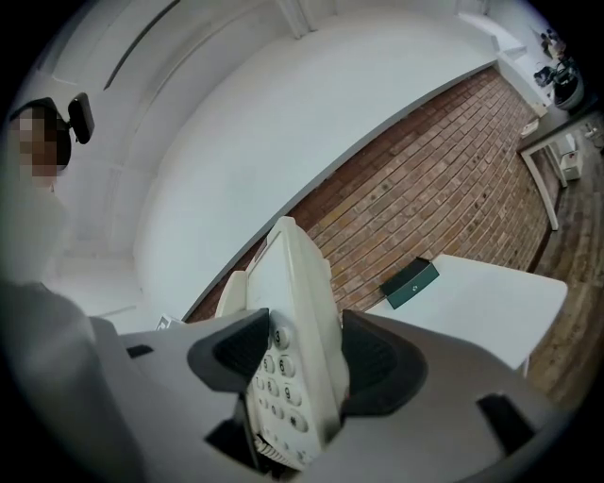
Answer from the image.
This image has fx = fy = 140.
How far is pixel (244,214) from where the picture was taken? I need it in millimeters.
That's 754 millimeters.
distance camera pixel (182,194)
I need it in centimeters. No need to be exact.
97 centimeters or so.
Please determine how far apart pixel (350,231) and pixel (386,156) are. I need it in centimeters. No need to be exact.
It comes to 47 centimeters.
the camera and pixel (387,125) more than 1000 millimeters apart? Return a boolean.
False
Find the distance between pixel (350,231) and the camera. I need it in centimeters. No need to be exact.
The camera is 72 centimeters from pixel (350,231).
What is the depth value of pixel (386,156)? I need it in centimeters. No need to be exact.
It's about 65 centimeters away.
